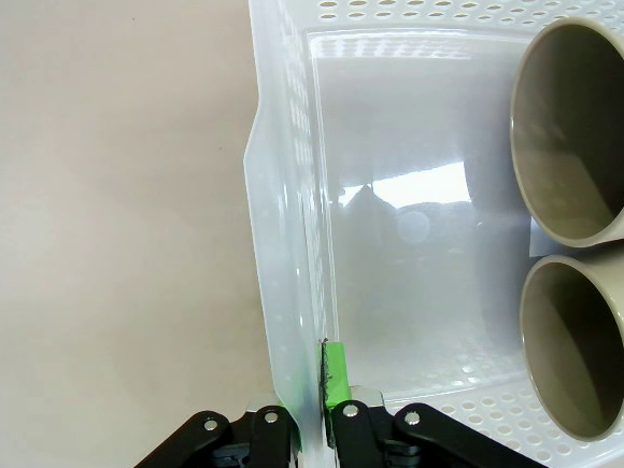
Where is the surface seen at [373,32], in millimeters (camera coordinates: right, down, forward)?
(30, -95, 167)

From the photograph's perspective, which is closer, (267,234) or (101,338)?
(267,234)

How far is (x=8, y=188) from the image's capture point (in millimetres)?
180

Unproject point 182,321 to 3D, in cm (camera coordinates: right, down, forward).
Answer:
(-7.1, 4.7, 20.2)

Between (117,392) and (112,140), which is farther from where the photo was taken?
(117,392)

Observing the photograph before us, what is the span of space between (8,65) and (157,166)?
0.400 ft

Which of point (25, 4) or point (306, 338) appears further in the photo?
point (25, 4)

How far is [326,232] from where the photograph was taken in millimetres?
191

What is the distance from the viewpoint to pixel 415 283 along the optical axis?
0.200 metres

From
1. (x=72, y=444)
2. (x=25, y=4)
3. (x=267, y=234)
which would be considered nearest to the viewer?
(x=267, y=234)

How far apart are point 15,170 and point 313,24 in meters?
0.182

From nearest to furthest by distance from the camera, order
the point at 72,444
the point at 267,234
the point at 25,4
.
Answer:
1. the point at 267,234
2. the point at 25,4
3. the point at 72,444

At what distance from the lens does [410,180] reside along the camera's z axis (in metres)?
0.188

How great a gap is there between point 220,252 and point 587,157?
0.642ft

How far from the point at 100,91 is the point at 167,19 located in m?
0.050

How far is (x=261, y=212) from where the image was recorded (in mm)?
96

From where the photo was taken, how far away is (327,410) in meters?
0.106

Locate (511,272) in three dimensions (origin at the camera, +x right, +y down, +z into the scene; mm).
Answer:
(113, 21, 201)

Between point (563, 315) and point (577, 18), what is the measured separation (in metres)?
0.149

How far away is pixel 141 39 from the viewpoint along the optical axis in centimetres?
16.8

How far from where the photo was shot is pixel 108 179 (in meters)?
0.183

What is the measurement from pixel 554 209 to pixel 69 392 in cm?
30.6

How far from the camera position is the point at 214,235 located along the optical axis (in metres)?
0.192
